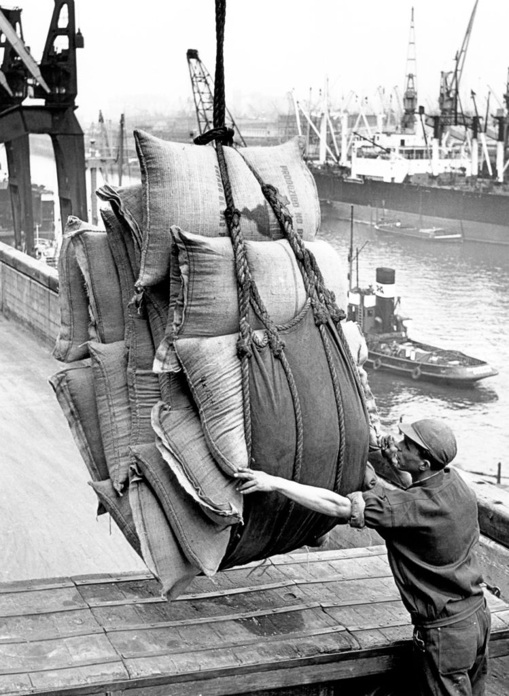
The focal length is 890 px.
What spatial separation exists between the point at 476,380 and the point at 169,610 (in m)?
27.5

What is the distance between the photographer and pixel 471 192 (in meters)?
35.9

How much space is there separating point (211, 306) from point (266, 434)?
0.56 metres

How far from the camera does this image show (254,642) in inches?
144

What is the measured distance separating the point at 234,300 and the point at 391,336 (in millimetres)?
25628

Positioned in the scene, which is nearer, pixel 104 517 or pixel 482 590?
pixel 482 590

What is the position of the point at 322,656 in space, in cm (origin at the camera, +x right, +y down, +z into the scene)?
(27, 125, 358)

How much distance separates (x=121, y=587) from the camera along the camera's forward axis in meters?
4.17

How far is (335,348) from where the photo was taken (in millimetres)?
3637

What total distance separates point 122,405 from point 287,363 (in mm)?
988

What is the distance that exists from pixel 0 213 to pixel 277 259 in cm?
4273

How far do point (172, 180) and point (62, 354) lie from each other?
4.20 ft

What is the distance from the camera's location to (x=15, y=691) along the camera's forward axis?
10.5ft

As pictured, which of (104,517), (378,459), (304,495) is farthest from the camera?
(104,517)

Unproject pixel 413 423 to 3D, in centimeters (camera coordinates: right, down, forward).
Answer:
(61, 29, 339)

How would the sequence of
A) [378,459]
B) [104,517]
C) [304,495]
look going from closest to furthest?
[304,495] → [378,459] → [104,517]

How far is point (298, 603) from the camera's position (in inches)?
160

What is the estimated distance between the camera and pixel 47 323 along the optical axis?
44.1 feet

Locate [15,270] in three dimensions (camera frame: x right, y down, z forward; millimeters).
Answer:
(-4032, -1315, 14992)

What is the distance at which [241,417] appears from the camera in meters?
3.37

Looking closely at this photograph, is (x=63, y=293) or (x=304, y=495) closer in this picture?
(x=304, y=495)

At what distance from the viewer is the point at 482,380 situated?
100 ft

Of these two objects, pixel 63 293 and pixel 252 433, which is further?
pixel 63 293
